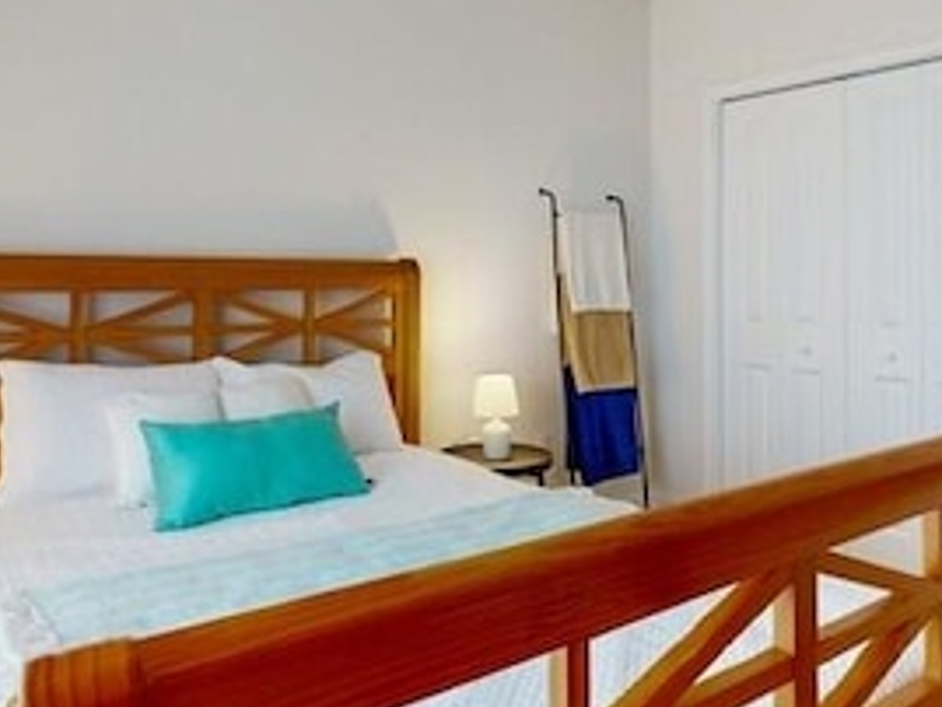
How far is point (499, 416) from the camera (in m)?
3.393
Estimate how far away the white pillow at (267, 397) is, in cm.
261.3
